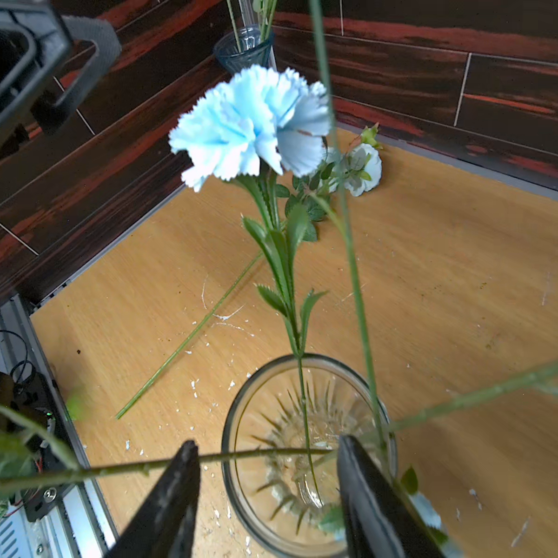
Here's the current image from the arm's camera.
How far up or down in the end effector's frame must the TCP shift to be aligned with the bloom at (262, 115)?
Up 3.4 in

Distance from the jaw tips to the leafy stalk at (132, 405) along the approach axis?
Around 10.2 in

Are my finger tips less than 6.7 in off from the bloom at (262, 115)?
Yes

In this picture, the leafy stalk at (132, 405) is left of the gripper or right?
Left

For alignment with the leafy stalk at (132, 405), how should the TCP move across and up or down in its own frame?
Left 7.4 in / down 10.5 in

